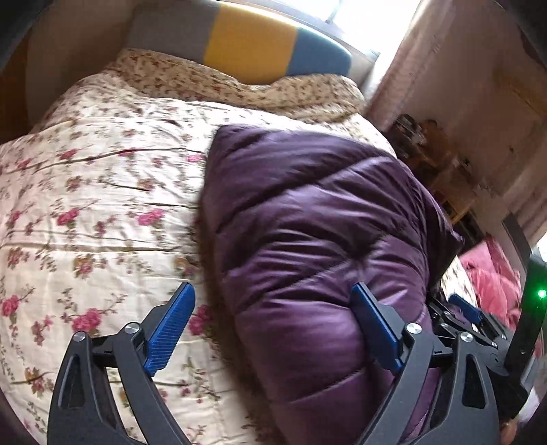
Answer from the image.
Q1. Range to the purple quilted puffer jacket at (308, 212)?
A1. 13.0 cm

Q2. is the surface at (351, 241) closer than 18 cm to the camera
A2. Yes

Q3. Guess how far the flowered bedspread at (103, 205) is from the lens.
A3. 16.7 cm

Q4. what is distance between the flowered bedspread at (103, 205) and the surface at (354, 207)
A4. 23.6 cm

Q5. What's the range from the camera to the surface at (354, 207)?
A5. 13.6 cm

